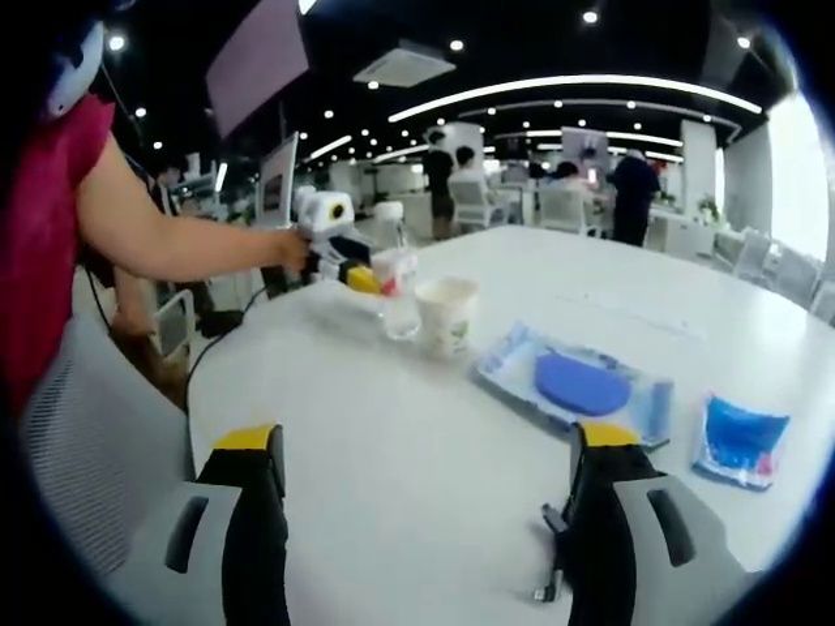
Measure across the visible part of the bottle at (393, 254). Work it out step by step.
Physical span ≈ 17.8 cm
Edges: (390, 202), (398, 340)
Span in the image = √((398 − 390)² + (340 − 202)²) = 138 px
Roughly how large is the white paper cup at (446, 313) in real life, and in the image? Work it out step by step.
Physical span ≈ 9.4 cm
Edges: (446, 278), (446, 357)
Span in the image = 357 − 278 = 79 px
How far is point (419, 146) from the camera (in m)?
4.568
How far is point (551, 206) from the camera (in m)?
2.255
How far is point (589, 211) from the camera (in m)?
2.083
